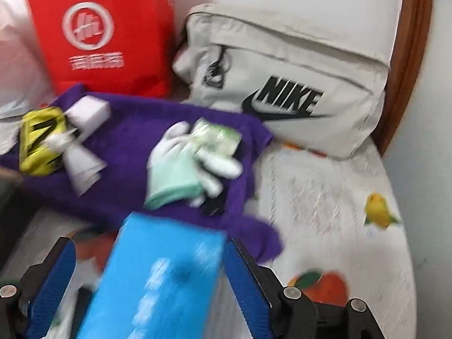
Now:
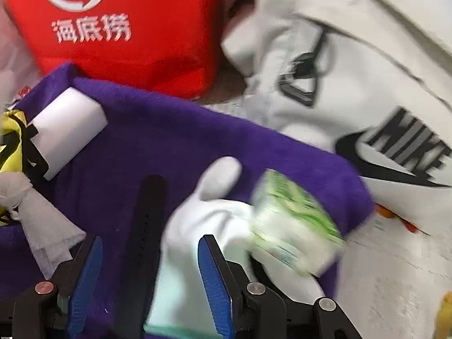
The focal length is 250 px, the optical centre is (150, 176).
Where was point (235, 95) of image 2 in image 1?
[186, 98]
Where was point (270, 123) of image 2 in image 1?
[204, 104]
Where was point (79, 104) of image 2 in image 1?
[94, 103]
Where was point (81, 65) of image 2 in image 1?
[87, 84]
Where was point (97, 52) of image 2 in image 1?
[99, 75]
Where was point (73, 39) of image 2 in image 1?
[83, 68]
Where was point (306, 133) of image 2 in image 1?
[224, 105]
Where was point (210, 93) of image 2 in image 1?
[170, 97]
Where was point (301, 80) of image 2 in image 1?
[215, 76]
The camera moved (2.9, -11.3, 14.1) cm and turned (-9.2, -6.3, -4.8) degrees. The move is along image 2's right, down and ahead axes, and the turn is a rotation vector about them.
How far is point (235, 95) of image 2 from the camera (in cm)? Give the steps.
In image 1: (186, 98)
Lens distortion: too large to triangulate
Depth ≈ 26.5 cm
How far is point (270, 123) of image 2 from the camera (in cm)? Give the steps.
In image 1: (204, 104)
Lens distortion: too large to triangulate
Depth ≈ 18.8 cm
